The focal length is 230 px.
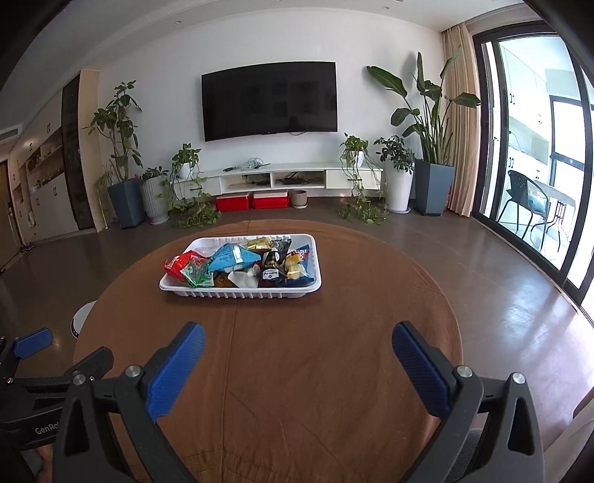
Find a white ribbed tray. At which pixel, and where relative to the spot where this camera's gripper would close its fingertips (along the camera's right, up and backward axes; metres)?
(241,293), offset (-0.085, -0.017, -0.203)

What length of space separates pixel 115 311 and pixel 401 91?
2613 mm

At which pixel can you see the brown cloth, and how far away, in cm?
(282, 353), 25.3 cm

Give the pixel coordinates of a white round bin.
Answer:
(82, 315)

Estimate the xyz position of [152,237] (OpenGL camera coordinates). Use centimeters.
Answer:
(-135.8, 19.0, -180.9)

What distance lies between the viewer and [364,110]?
1.885 m

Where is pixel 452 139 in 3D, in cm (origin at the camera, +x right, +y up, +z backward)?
(169.3, 129.6, -180.1)

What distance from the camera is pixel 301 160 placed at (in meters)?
2.166

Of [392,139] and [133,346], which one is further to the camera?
[392,139]

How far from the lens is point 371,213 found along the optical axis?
6.412 feet

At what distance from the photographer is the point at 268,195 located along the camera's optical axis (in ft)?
7.100

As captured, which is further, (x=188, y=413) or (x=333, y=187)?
(x=333, y=187)

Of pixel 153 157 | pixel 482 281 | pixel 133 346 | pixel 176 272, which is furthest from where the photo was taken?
pixel 153 157

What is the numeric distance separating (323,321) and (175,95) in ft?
8.700

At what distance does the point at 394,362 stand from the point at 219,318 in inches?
9.42

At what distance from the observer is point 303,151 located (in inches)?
83.43

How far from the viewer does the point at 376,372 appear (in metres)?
0.220

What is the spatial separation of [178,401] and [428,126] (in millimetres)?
2650

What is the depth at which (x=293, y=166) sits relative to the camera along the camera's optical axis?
2.010 metres

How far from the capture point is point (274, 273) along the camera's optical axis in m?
0.335
